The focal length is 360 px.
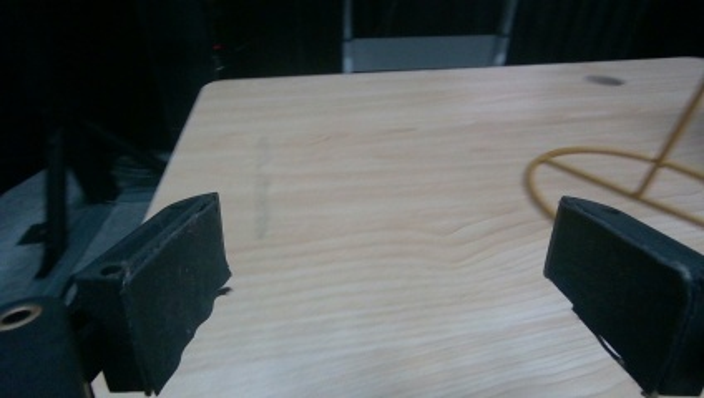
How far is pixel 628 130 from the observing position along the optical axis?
0.38m

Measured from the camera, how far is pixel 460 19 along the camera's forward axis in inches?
76.45

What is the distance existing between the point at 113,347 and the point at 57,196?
1.28 metres

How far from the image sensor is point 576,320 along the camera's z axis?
0.608 ft

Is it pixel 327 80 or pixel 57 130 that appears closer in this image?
pixel 327 80

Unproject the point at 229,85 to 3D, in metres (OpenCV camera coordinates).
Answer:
(-0.168, -0.157, 0.493)

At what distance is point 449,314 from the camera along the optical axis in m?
0.19

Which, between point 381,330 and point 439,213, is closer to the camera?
point 381,330

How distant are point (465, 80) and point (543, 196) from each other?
0.942 ft

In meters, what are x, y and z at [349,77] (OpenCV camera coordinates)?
(-0.004, -0.179, 0.525)

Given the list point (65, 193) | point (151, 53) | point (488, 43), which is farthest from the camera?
point (488, 43)

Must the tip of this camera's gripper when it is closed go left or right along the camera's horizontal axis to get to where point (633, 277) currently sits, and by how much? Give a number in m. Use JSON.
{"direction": "right", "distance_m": 0.045}

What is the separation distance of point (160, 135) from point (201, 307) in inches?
60.09

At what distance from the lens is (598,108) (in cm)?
42.3

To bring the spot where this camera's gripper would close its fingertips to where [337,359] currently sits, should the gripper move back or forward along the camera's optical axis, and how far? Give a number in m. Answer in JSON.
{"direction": "forward", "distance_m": 0.056}

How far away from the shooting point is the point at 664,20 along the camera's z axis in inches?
48.73

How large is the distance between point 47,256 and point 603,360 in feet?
4.29

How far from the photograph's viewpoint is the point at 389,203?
0.27 meters

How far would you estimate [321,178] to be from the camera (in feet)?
0.98

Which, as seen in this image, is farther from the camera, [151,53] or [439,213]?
[151,53]

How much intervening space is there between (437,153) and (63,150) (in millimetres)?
1211

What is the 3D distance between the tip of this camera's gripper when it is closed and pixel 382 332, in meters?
0.09

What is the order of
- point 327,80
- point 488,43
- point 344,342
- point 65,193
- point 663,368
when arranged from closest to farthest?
point 663,368 < point 344,342 < point 327,80 < point 65,193 < point 488,43

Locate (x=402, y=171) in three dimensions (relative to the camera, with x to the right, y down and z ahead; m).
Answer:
(0.043, -0.024, 0.309)

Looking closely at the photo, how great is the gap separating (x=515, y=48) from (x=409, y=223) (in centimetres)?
241.1

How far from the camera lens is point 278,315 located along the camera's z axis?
0.19m

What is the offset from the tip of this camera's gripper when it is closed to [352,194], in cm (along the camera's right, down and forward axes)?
(-0.9, -1.1, 16.7)
